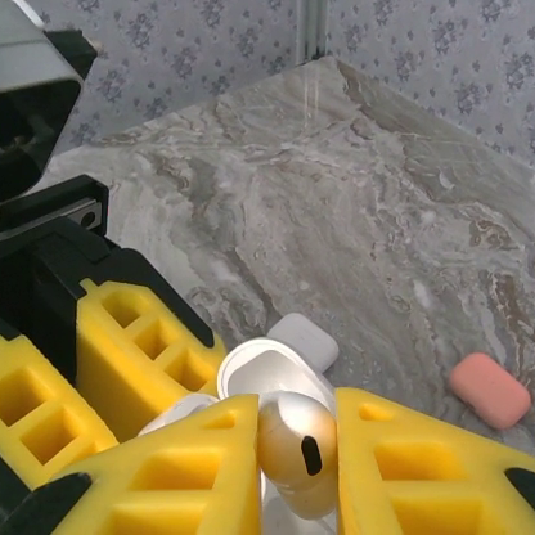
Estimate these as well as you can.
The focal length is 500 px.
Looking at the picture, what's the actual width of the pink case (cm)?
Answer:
About 4.1 cm.
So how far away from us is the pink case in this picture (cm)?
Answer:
About 39.5 cm.
